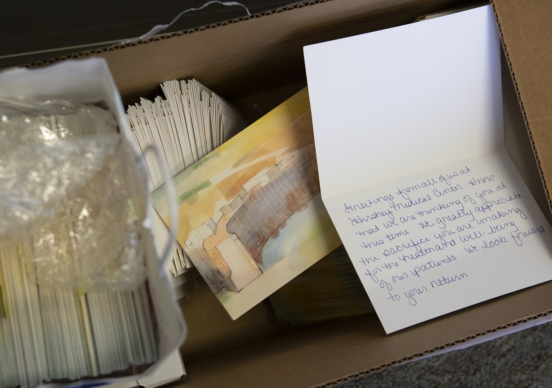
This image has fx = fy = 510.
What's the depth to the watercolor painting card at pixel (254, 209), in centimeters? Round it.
36
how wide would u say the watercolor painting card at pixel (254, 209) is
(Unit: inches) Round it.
5
